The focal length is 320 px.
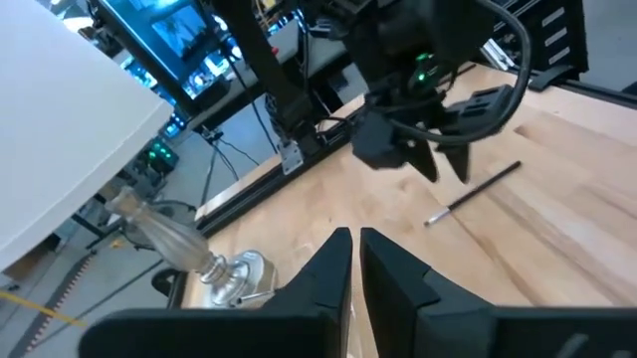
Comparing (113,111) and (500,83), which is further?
(500,83)

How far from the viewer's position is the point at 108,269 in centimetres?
368.4

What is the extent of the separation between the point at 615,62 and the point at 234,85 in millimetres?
1825

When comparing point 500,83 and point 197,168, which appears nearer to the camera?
point 500,83

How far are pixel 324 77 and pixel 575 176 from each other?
809mm

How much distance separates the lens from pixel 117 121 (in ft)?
1.018

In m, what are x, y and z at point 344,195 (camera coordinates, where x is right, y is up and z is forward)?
(0.042, -0.023, 0.568)

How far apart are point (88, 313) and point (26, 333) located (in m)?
1.110

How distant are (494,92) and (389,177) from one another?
10.32 inches

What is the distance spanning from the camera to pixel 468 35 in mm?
234

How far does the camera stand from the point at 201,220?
0.805 metres

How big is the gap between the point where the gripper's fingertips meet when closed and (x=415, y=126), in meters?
0.213

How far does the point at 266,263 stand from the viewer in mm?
515

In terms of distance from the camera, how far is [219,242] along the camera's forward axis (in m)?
0.709

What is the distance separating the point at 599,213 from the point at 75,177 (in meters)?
0.489

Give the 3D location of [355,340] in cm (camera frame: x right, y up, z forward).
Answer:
(3.9, -17.8, 36.0)

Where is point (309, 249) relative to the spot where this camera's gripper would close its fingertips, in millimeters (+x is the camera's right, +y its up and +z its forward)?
(-30, -89, 411)

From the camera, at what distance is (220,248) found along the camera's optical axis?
0.691m

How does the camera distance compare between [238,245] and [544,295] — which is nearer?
[544,295]

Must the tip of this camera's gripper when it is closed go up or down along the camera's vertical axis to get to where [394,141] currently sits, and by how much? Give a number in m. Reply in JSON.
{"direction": "up", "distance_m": 0.057}

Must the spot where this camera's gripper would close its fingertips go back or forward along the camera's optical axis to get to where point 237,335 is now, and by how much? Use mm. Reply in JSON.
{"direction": "back", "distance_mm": 74}

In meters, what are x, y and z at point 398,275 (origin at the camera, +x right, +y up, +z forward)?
(0.017, -0.020, 0.070)

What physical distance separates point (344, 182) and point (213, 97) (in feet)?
2.333

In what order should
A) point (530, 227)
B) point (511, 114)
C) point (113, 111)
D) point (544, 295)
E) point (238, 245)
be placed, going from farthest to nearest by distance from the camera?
point (238, 245) > point (530, 227) > point (113, 111) > point (544, 295) > point (511, 114)

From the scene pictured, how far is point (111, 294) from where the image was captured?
10.370ft

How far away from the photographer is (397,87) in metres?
0.307

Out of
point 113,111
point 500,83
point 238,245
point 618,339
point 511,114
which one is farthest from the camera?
point 238,245
